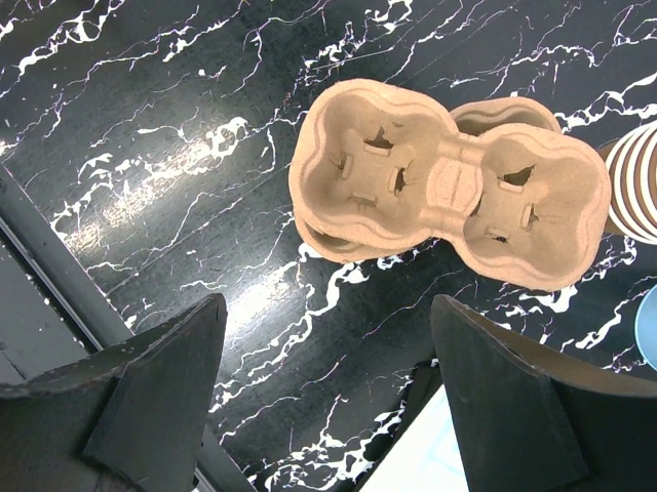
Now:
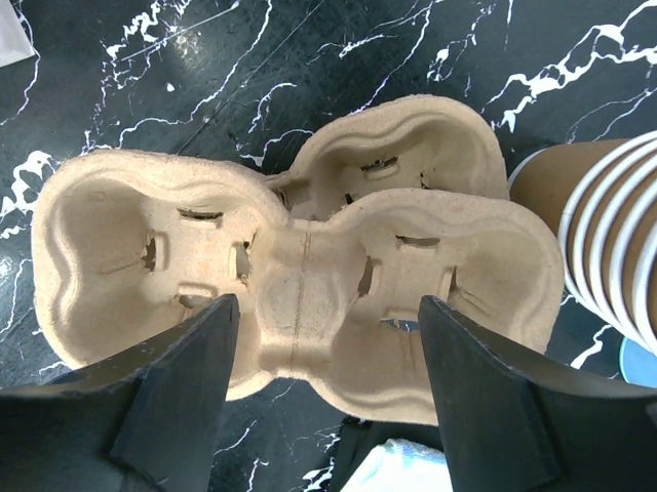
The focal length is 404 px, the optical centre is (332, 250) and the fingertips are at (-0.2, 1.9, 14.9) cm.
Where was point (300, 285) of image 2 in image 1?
[459, 171]
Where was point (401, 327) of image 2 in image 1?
[497, 239]
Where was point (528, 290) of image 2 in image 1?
[589, 199]
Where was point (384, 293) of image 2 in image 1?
[486, 216]
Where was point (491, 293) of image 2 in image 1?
[562, 209]
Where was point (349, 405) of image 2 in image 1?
[476, 262]
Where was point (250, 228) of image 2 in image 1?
[407, 159]
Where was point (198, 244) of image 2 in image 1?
[371, 165]
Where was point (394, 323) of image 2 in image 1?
[492, 236]
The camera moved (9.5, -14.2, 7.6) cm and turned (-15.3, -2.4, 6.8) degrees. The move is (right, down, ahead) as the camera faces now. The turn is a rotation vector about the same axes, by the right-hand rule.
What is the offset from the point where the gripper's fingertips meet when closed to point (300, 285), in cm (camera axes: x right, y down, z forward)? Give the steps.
In image 1: (459, 171)
Lens distortion: small
Corrected for the turn = (459, 171) rotated by (15.3, 2.4, -6.8) degrees = (474, 30)
Disparity in y = 30 - 285 = -255 px
Pixels from centre = 30 - 250 = -220 px
Depth = (focal length * move down - pixels from centre * move ahead) / disparity = (404 * (-14.2) - (-220) * 7.6) / (-255) = (-5736.8 - (-1672)) / (-255) = -4064.8 / (-255) = 15.9 cm
Right of the camera = (x - centre x) * depth / focal length = (300 - 332) * 15.9 / 404 = -1.3 cm
Down from the camera = (y - centre y) * depth / focal length = (285 - 250) * 15.9 / 404 = 1.4 cm
From the fingertips = (right, down, depth) - fingertips = (-1.3, 1.4, 15.9) - (-0.2, 1.9, 14.9) = (-1.1, -0.5, 1.0) cm
Between the fingers? maybe
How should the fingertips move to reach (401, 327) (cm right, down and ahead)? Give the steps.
In image 1: (497, 239)
Lens distortion: small
Corrected for the turn = (497, 239) rotated by (15.3, 2.4, -6.8) degrees = (517, 104)
Disparity in y = 104 - 327 = -223 px
Pixels from centre = 104 - 250 = -146 px
Depth = (focal length * move down - pixels from centre * move ahead) / disparity = (404 * (-14.2) - (-146) * 7.6) / (-223) = (-5736.8 - (-1109.6)) / (-223) = -4627.2 / (-223) = 20.7 cm
Right of the camera = (x - centre x) * depth / focal length = (401 - 332) * 20.7 / 404 = 3.5 cm
Down from the camera = (y - centre y) * depth / focal length = (327 - 250) * 20.7 / 404 = 3.9 cm
From the fingertips = (right, down, depth) - fingertips = (3.5, 3.9, 20.7) - (-0.2, 1.9, 14.9) = (3.7, 2.0, 5.8) cm
Between the fingers? no
